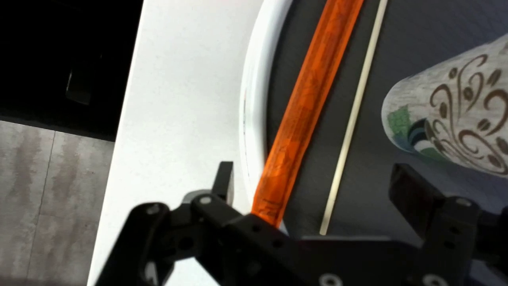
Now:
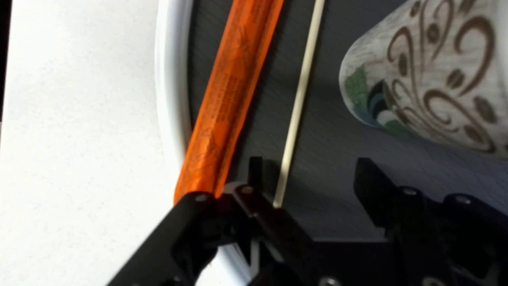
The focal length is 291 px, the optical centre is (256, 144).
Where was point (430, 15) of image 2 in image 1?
[466, 81]
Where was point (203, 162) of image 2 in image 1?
[279, 171]
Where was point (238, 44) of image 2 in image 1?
[310, 83]
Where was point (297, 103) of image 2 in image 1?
[348, 130]
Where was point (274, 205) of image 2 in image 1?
[326, 212]
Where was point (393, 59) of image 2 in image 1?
[434, 105]
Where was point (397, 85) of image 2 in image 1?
[437, 123]
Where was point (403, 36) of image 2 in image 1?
[443, 91]
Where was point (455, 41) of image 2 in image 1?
[484, 101]
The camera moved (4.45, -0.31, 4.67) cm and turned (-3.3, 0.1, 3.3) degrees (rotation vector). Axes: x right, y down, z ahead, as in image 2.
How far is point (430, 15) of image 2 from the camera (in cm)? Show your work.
In image 1: (466, 81)
Lens distortion: small
With the camera's turn undone = (466, 81) rotated by (3.3, -0.1, -3.3) degrees = (464, 51)
Disparity in y = 51 - 15 = 36 px
Pixels from centre = 51 - 144 = -93 px
Depth = (focal length * move down - pixels from centre * move ahead) / disparity = (291 * (-0.31) - (-93) * 4.67) / 36 = (-90.21 - (-434.31)) / 36 = 344.1 / 36 = 9.6 cm
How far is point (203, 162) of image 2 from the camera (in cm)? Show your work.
In image 1: (279, 171)
Lens distortion: small
With the camera's turn undone = (279, 171) rotated by (3.3, -0.1, -3.3) degrees = (279, 153)
Disparity in x = 279 - 203 = 76 px
Pixels from centre = 279 - 256 = 23 px
Depth = (focal length * move right - pixels from centre * move ahead) / disparity = (291 * 4.45 - 23 * 4.67) / 76 = (1294.95 - 107.41) / 76 = 1187.54 / 76 = 15.6 cm
